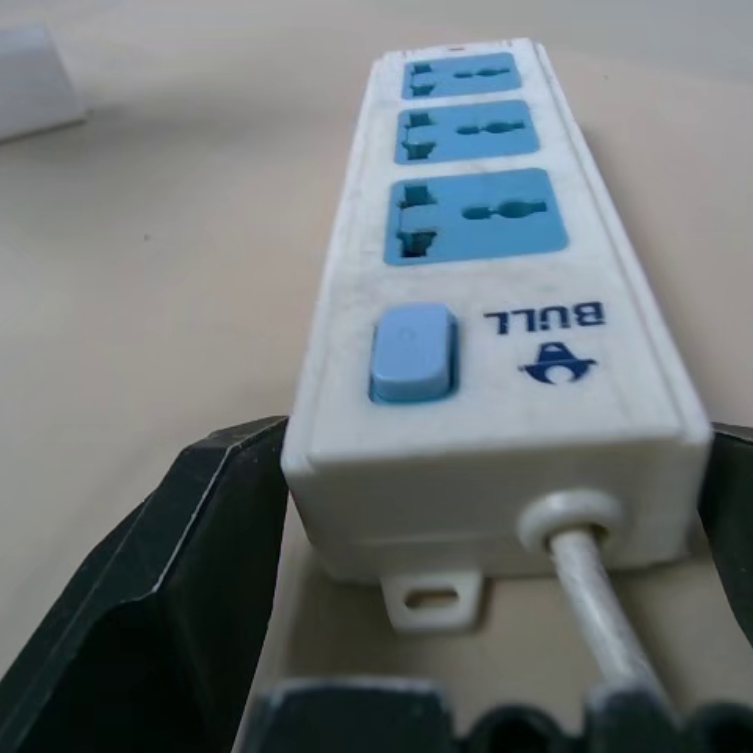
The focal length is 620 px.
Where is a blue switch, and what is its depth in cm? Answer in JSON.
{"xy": [416, 333], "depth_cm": 8.8}
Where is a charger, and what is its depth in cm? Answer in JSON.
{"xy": [499, 419], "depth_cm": 7.9}
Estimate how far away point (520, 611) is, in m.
0.094
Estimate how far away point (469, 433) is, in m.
0.078
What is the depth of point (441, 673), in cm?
8.9
